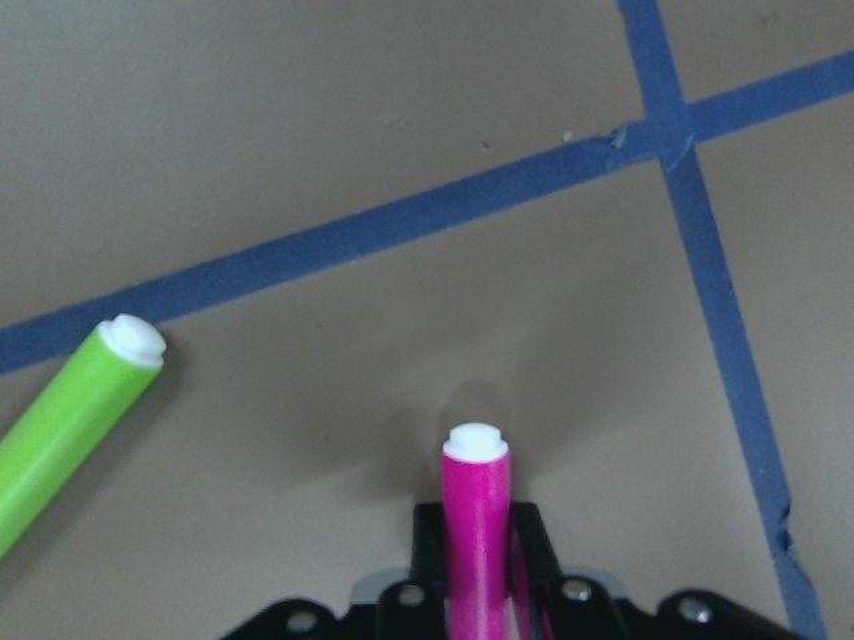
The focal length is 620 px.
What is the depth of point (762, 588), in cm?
16.6
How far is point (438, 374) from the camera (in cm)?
15.1
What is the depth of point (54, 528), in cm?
14.2
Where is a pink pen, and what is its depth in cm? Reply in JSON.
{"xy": [477, 535], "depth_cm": 14.0}
